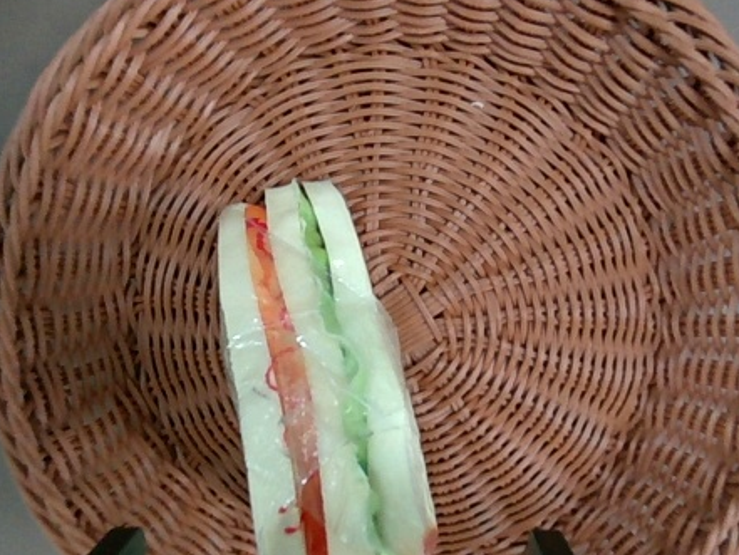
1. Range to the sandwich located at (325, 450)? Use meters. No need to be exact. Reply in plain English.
Approximately 0.18 meters.
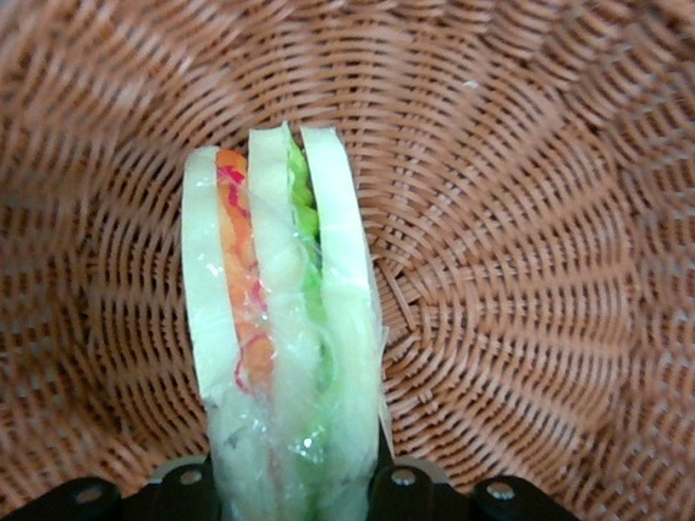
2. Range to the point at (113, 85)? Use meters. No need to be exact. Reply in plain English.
Approximately 0.19 meters.
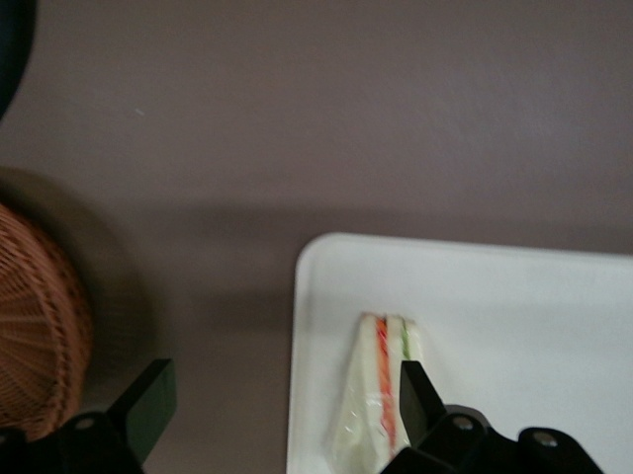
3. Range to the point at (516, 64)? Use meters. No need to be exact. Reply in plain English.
Approximately 0.27 meters.
